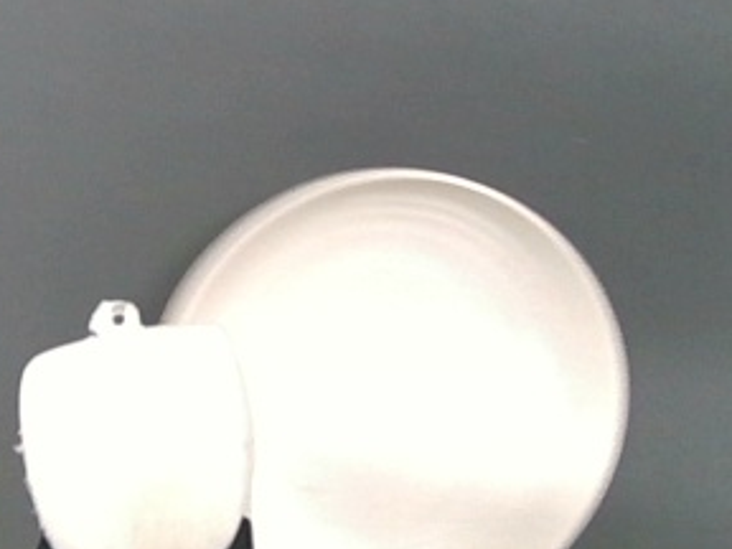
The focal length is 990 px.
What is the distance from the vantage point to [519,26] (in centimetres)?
42.7

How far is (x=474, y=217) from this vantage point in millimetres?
416

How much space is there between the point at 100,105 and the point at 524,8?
183mm

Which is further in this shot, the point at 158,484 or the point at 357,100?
the point at 357,100

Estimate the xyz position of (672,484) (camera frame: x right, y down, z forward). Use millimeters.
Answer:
(137, 95, 476)

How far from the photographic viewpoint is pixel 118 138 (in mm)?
396

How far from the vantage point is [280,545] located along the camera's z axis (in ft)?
1.411

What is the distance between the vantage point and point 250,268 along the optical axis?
0.403 meters

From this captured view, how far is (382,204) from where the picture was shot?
40.8cm

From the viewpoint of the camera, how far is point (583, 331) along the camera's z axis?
43.3 centimetres

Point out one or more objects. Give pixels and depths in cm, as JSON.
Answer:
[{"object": "bun", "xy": [135, 474], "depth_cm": 13.3}, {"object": "plate", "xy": [438, 397], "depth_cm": 43.9}]

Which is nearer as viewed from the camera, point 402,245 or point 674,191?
point 402,245

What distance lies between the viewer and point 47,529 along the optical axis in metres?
0.137

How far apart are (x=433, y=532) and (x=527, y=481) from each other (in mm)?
47

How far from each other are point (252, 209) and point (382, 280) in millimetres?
62

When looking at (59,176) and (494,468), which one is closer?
(59,176)

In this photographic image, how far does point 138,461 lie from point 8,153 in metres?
0.288

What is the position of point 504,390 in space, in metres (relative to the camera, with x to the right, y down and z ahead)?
(0.058, 0.050, 0.443)
